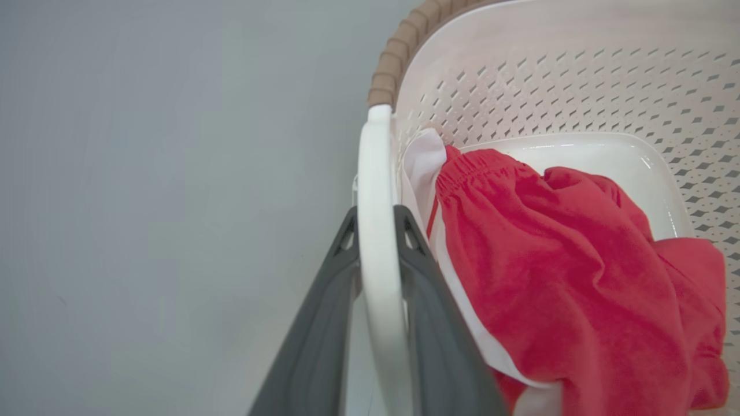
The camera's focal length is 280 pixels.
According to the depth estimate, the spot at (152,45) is 285 mm from the camera.
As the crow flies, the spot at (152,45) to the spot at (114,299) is 252 mm.
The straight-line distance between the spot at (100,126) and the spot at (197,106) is 100 mm.
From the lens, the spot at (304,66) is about 278 mm away.
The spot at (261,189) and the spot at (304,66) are 130 mm apart.
